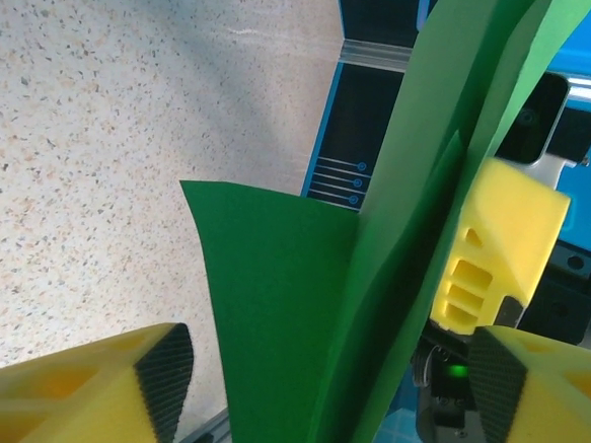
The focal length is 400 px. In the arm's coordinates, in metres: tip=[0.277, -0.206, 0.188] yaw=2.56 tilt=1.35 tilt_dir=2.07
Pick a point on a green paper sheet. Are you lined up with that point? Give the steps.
Green paper sheet: at (322, 288)
Spot straight below the gripper: left of the image
Error right in the image ≈ 0.018 m
Error up in the image ≈ -0.011 m
Image right, in the arm's axes = (cos(yaw), sin(yaw)) = (cos(2.56), sin(2.56)) = (-0.836, 0.549)
Image up, in the arm's axes = (-sin(yaw), cos(yaw)) = (-0.549, -0.836)
Move = error right × image right + error up × image up = 0.018 × (-0.836, 0.549) + (-0.011) × (-0.549, -0.836) = (-0.009, 0.019) m
Goal = tip + move = (0.277, -0.206) + (-0.009, 0.019) = (0.268, -0.187) m
Distance to move = √((-0.009)² + 0.019²) = 0.021 m
Lined up (within 0.02 m)? 0.021 ≥ 0.02, so no
